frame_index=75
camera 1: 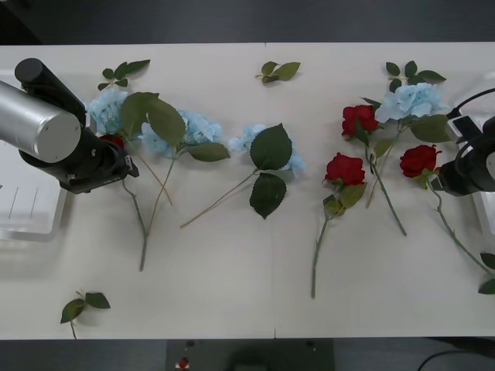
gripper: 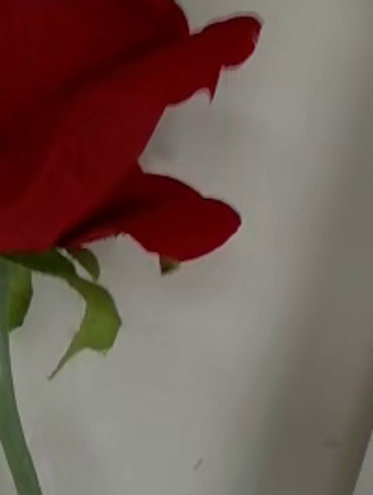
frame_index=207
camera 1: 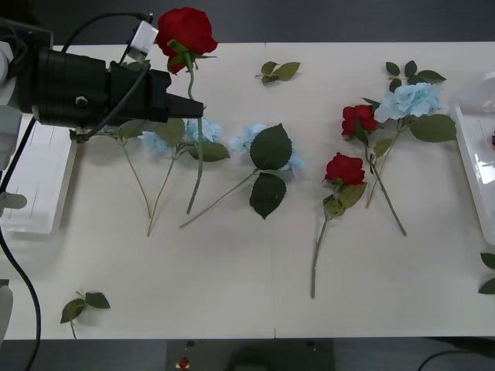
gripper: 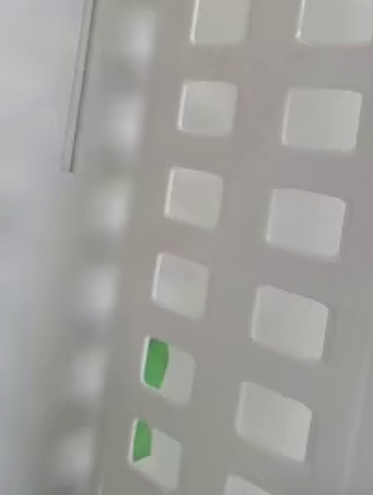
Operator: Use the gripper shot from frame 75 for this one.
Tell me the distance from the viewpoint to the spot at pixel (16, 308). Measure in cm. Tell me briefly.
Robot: Looks like 17.2 cm.
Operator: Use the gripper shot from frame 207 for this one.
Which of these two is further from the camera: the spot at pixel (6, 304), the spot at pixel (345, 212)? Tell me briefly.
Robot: the spot at pixel (6, 304)
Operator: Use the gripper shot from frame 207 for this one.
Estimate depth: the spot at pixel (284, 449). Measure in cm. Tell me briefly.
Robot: Roughly 18.2 cm from the viewpoint.
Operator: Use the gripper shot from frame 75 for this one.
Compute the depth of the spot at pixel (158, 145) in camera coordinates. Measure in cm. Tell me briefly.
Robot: 16.9 cm or so.
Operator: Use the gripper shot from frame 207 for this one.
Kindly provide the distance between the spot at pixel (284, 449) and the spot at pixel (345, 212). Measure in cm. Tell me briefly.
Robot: I get 6.0 cm.
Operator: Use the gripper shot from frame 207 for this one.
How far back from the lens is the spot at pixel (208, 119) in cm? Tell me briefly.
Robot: Roughly 19.9 cm.
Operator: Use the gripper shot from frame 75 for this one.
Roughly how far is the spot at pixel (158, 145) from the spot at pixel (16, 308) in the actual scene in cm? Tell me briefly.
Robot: Best guess: 5.1 cm.
